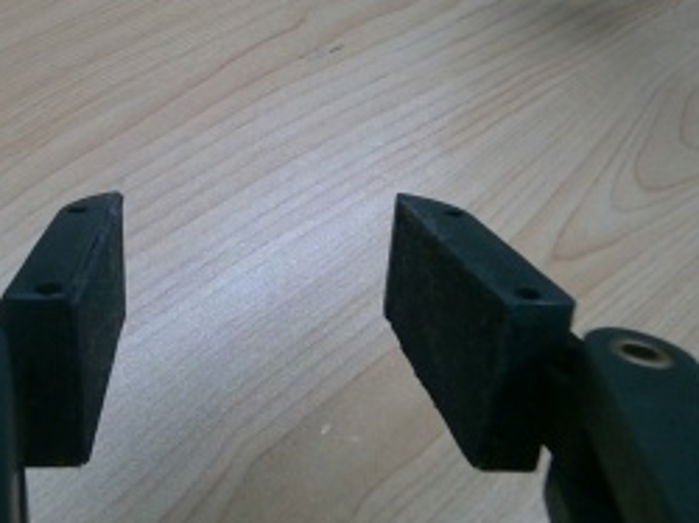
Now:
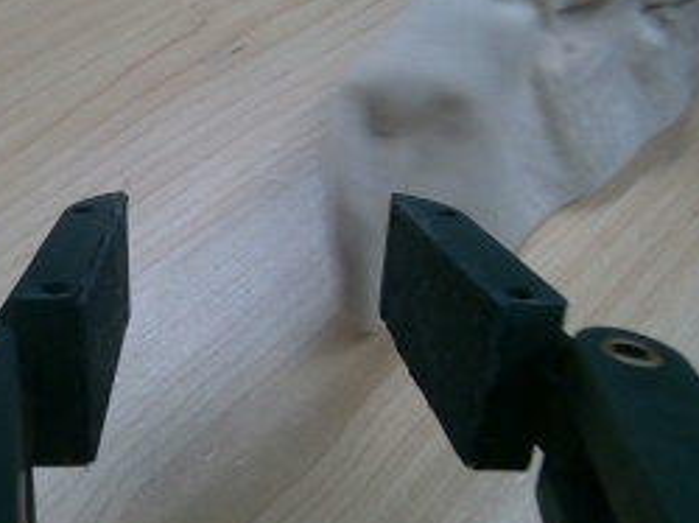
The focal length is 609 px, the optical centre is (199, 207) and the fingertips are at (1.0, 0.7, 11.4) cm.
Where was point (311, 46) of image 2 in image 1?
[409, 50]
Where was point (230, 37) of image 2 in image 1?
[328, 36]
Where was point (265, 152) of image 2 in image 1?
[369, 147]
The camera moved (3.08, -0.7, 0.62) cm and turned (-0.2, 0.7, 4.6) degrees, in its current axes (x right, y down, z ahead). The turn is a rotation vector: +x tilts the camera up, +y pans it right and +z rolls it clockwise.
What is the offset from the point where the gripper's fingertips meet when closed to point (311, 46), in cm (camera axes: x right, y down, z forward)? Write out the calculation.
In image 1: (409, 50)
Lens distortion: small
Without the rotation = (409, 50) rotated by (0.2, -0.7, -4.6) degrees = (388, 32)
Parallax in x = 388 − 311 = 77 px
Pixels from centre = 388 − 199 = 189 px
Depth = (focal length × move right − pixels from centre × move ahead) / parallax = (609 × 3.08 − 189 × 0.62) / 77 = (1875.72 − 117.18) / 77 = 1758.54 / 77 = 22.8 cm
Right of the camera = (x − centre x) × depth / focal length = (311 − 199) × 22.8 / 609 = 4.2 cm
Down from the camera = (y − centre y) × depth / focal length = (46 − 207) × 22.8 / 609 = -6.0 cm
From the fingertips = (right, down, depth) − fingertips = (4.2, -6.0, 22.8) − (1.0, 0.7, 11.4) = (3.2, -6.7, 11.4) cm
Is that point where the fingertips would close? no
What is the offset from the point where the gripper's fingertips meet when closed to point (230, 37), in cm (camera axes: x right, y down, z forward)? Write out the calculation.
In image 1: (328, 36)
Lens distortion: small
Without the rotation = (328, 36) rotated by (0.2, -0.7, -4.6) degrees = (306, 25)
Parallax in x = 306 − 230 = 76 px
Pixels from centre = 306 − 199 = 107 px
Depth = (focal length × move right − pixels from centre × move ahead) / parallax = (609 × 3.08 − 107 × 0.62) / 76 = (1875.72 − 66.34) / 76 = 1809.38 / 76 = 23.8 cm
Right of the camera = (x − centre x) × depth / focal length = (230 − 199) × 23.8 / 609 = 1.2 cm
Down from the camera = (y − centre y) × depth / focal length = (37 − 207) × 23.8 / 609 = -6.6 cm
From the fingertips = (right, down, depth) − fingertips = (1.2, -6.6, 23.8) − (1.0, 0.7, 11.4) = (0.2, -7.3, 12.4) cm
Is that point where the fingertips would close? no
